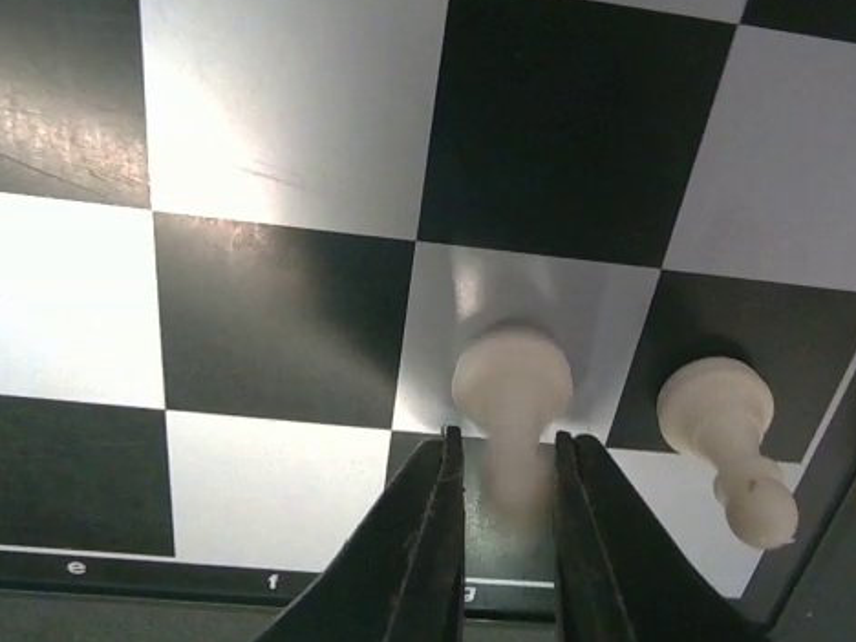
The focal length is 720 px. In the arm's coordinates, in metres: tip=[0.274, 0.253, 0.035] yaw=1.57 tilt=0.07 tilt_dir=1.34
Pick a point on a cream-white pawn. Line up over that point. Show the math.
Cream-white pawn: at (514, 383)
Where the gripper would land: (504, 426)
Offset right in the image ≈ 0.001 m
Offset up in the image ≈ 0.014 m
Image right, in the arm's axes = (cos(yaw), sin(yaw)) = (cos(1.57), sin(1.57)) = (0.001, 1.000)
Image up, in the arm's axes = (-sin(yaw), cos(yaw)) = (-1.000, 0.001)
Move = offset right · image right + offset up · image up = 0.001 · (0.001, 1.000) + 0.014 · (-1.000, 0.001) = (-0.014, 0.001) m
Goal = tip + move = (0.274, 0.253) + (-0.014, 0.001) = (0.260, 0.254) m
Distance to move = √((-0.014)² + 0.001²) = 0.014 m
Lined up already (within 0.02 m)? 0.014 < 0.02, so yes
